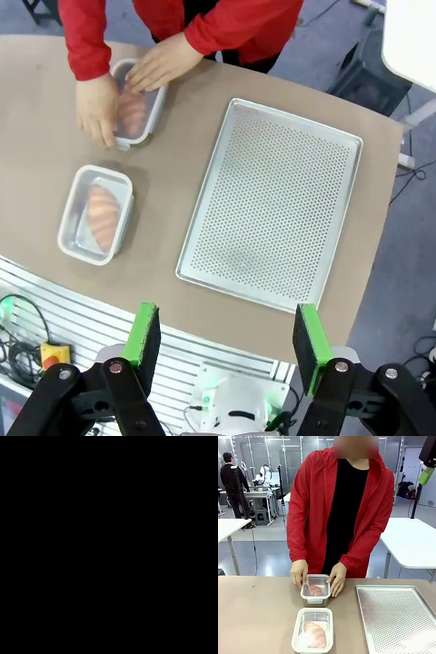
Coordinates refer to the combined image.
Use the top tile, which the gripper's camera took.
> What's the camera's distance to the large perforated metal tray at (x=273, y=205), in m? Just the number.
0.682
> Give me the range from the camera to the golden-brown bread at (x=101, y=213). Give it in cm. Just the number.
65.2
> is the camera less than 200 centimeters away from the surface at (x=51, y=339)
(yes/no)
yes
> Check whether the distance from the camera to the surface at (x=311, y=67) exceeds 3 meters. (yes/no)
no
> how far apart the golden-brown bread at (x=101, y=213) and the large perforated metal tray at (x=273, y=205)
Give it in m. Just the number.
0.358
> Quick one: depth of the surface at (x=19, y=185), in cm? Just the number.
71.8
